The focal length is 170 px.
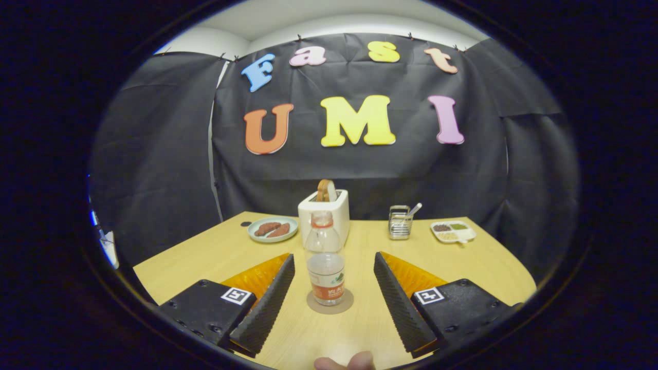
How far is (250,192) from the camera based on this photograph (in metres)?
0.89

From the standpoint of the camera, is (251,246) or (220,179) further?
(220,179)

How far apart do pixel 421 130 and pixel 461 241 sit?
562 millimetres

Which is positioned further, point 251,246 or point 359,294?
point 251,246

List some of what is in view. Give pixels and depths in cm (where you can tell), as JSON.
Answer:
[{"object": "clear plastic bottle", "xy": [325, 259]}, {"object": "white toaster", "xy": [305, 216], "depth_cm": 44.2}, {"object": "round brown coaster", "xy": [332, 309], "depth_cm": 24.8}, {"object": "pale wooden table", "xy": [205, 257], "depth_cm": 38.7}, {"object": "wire caddy", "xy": [400, 223]}]

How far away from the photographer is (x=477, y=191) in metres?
0.63

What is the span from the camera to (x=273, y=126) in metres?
0.82

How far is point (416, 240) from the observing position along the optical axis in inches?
18.55

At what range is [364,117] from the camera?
71.0 centimetres

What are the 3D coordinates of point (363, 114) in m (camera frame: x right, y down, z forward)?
(0.139, -0.417, 0.710)

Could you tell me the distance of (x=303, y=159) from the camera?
2.596 ft

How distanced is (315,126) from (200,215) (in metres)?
0.93

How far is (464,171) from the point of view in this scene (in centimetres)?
63.2

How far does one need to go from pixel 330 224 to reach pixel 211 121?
130.1 centimetres

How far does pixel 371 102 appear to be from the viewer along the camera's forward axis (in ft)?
2.28

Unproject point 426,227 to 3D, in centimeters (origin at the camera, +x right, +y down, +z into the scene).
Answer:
(33.7, 15.3, 53.9)

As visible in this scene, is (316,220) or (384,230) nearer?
(316,220)

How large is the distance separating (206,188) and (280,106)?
2.504ft
